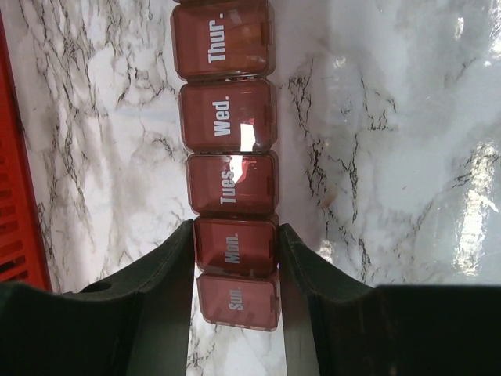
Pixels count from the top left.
Q1. Let's figure out how wide the cap located at (230, 115) is. Measure in centimetres.
A1. 2.8

Q2. Along whichever side is longest, how long is the cap located at (230, 115) in centimetres?
A2. 4.0

Q3. Estimate depth: the cap located at (230, 115). Measure in centimetres.
A3. 12.5

